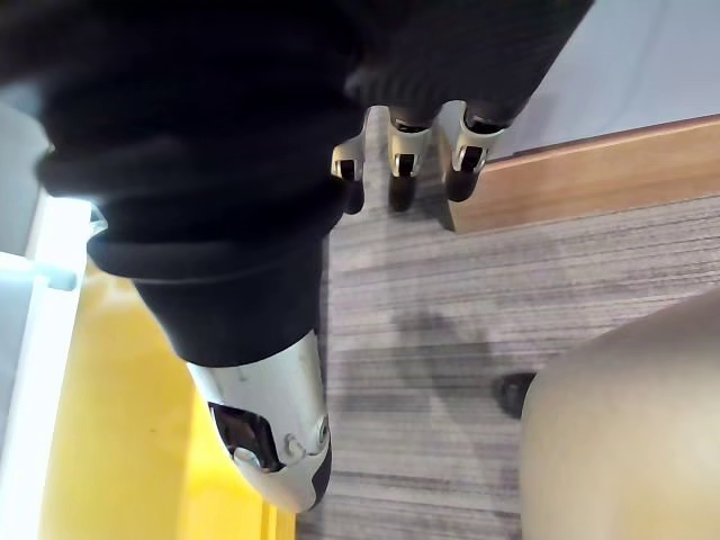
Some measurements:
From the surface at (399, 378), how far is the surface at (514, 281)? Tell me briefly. Estimated: 251 millimeters.
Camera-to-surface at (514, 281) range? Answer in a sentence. I'd say 566 millimeters.
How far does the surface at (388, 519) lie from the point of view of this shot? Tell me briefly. 531 millimeters or so.
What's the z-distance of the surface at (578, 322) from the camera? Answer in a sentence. It's roughly 520 millimeters from the lens.
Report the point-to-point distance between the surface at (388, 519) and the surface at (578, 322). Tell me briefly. approx 422 millimeters
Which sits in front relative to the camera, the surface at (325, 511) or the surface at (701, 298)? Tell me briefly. The surface at (701, 298), it seems.
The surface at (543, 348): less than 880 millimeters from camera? Yes.
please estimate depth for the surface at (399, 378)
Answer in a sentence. That's 588 millimeters.
